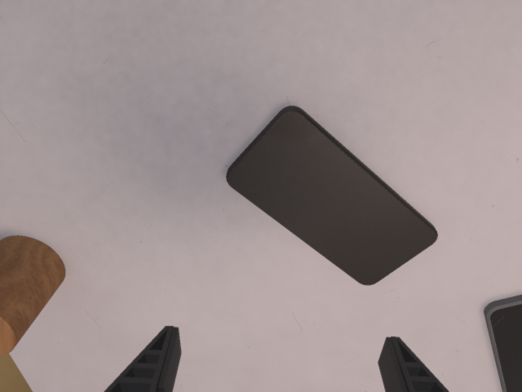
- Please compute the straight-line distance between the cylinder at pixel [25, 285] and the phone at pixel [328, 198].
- 22.4 cm
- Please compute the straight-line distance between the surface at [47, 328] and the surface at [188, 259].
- 17.3 cm
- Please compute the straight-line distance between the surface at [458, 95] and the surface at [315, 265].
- 15.3 cm
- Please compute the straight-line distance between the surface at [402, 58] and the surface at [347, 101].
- 3.7 cm
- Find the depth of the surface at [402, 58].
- 21.2 cm
